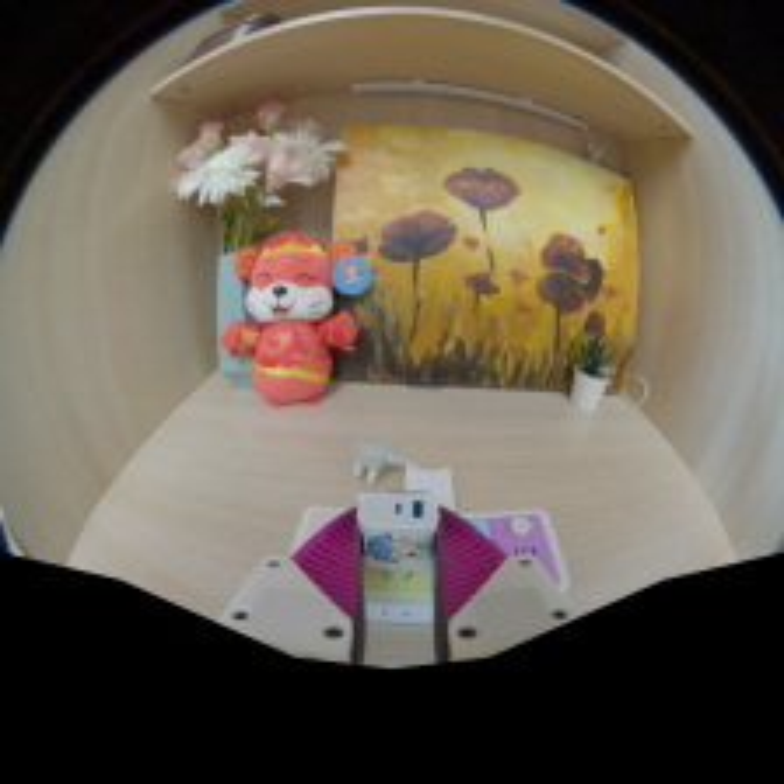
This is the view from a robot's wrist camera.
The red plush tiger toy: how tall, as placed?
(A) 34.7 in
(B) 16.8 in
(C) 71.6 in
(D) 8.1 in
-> D
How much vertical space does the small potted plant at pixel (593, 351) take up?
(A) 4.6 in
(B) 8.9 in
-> A
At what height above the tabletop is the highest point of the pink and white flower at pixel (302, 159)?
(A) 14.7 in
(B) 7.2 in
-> A
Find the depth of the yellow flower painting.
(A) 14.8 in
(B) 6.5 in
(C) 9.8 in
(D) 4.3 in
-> A
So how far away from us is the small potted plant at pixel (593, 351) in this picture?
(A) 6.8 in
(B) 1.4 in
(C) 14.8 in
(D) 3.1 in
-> C
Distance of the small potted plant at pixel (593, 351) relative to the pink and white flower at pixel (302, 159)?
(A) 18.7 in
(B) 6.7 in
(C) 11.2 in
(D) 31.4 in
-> A
